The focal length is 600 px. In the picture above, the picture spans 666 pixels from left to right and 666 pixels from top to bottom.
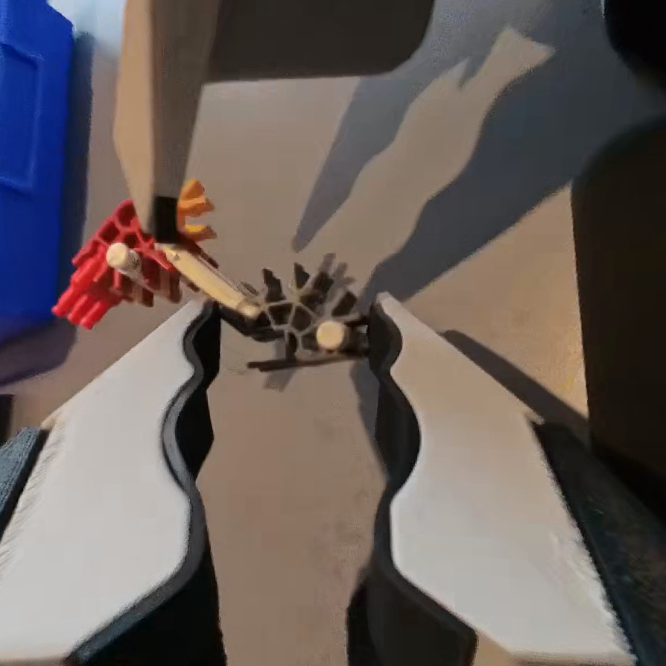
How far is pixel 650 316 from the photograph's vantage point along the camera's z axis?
0.124m

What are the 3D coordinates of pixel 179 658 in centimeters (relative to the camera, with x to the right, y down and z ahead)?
(-1.9, 4.1, 7.1)

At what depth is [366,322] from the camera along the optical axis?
0.140 meters

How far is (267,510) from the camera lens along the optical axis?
19.9 centimetres

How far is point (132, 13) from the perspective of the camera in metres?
0.108

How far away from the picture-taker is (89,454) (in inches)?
3.34

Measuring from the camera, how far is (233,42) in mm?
117

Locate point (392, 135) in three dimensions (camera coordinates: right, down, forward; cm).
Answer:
(1.8, -6.3, 19.9)

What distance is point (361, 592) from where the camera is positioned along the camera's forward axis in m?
0.171

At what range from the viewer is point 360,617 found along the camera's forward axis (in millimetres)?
170

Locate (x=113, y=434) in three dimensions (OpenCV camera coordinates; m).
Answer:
(-0.034, 0.016, 0.089)

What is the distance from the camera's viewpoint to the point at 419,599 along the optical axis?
0.220 ft
